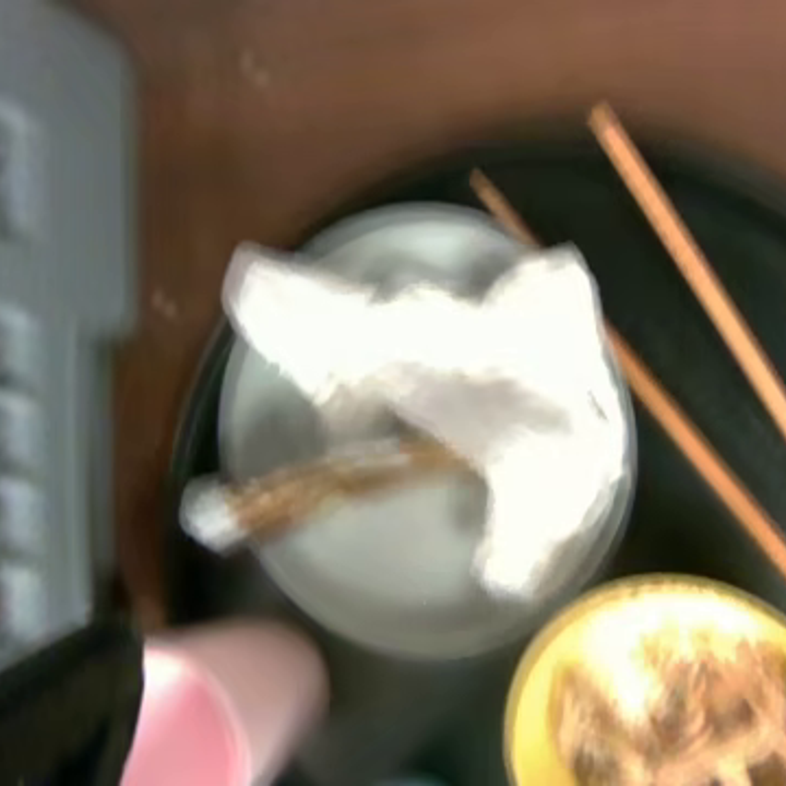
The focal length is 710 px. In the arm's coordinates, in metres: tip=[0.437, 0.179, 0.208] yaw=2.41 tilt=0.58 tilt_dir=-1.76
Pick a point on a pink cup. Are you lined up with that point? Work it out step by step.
Pink cup: pixel (234, 673)
Spot straight below the gripper: (622, 509)
Offset right in the picture: about -0.144 m
Offset up in the picture: about -0.064 m
Picture right, in the arm's axes = (cos(yaw), sin(yaw)) = (cos(2.41), sin(2.41)) = (-0.744, 0.668)
Picture up, in the arm's axes = (-sin(yaw), cos(yaw)) = (-0.668, -0.744)
Move = offset right * picture right + offset up * picture up = -0.144 * (-0.744, 0.668) + (-0.064) * (-0.668, -0.744) = (0.150, -0.049) m
New position = tip + move = (0.437, 0.179) + (0.150, -0.049) = (0.587, 0.130) m
Length of the move = sqrt(0.150^2 + (-0.049)^2) = 0.158 m
Lined up (within 0.02 m)? 0.158 >= 0.02, so no
